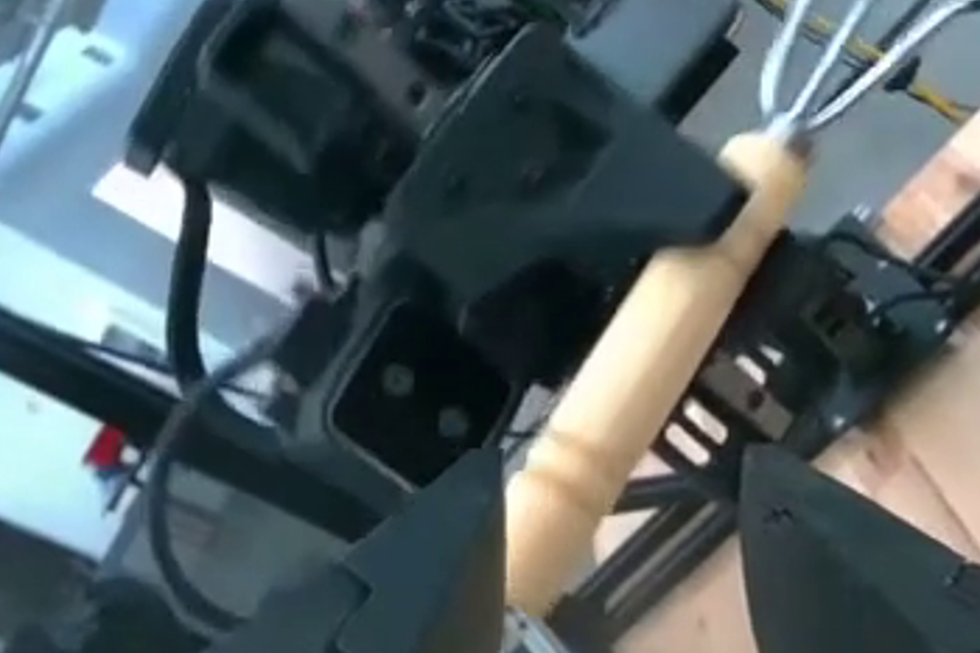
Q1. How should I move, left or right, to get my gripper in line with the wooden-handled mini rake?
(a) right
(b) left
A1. (a) right

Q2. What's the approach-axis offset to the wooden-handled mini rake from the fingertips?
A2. 2 inches

